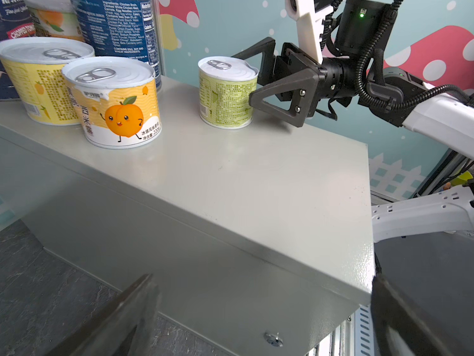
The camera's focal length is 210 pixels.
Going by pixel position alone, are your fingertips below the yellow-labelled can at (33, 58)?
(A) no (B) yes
B
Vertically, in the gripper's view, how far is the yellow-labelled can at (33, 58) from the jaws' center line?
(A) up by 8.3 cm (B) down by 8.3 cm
A
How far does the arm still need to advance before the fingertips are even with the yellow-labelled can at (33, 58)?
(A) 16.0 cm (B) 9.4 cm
A
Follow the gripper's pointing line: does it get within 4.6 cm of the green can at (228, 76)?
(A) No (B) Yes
A
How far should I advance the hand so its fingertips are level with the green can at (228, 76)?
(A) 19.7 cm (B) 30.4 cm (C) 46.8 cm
A
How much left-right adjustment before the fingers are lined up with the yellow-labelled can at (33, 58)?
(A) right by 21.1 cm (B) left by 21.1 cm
B
